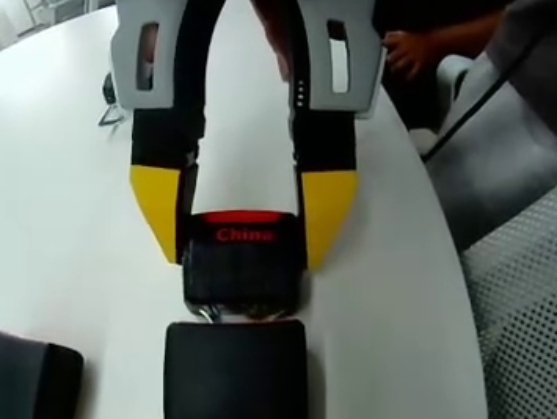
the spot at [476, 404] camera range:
0.117 m
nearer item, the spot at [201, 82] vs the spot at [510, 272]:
The spot at [201, 82]
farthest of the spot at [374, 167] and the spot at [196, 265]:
The spot at [374, 167]
